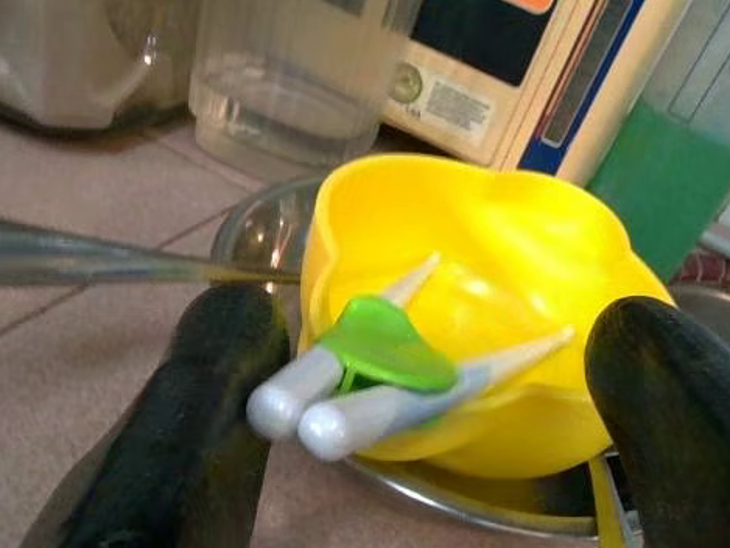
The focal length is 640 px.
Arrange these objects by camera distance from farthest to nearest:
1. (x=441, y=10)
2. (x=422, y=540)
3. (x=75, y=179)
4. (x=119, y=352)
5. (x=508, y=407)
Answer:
1. (x=441, y=10)
2. (x=75, y=179)
3. (x=119, y=352)
4. (x=422, y=540)
5. (x=508, y=407)

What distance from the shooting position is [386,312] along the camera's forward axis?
10.8 centimetres

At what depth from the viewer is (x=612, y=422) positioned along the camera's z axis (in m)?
0.093

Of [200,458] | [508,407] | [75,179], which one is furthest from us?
[75,179]

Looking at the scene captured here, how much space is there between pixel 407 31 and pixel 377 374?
249mm

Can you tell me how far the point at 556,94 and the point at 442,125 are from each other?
2.26 inches

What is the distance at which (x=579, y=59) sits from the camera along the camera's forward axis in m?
0.276

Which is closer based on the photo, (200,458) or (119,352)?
(200,458)

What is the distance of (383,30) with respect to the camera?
28.8cm

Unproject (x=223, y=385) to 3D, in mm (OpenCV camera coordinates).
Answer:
(-17, 13, 75)

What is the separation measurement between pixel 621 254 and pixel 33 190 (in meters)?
0.207

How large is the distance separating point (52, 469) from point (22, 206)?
113 mm

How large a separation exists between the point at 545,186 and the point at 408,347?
14.0 cm

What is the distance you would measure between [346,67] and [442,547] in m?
0.214

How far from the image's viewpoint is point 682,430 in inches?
2.83

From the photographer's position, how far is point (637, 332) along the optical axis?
8.9 cm

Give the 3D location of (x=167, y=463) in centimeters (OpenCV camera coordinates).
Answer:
(-1.9, 1.9, 6.2)

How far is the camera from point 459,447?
5.22 inches

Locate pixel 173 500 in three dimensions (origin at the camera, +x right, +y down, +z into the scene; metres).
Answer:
(-0.018, 0.021, 0.059)

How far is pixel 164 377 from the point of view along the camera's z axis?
2.94 inches

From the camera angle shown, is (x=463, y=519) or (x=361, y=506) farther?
(x=361, y=506)

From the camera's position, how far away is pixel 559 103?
287 millimetres

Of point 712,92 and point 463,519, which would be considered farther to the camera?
point 712,92
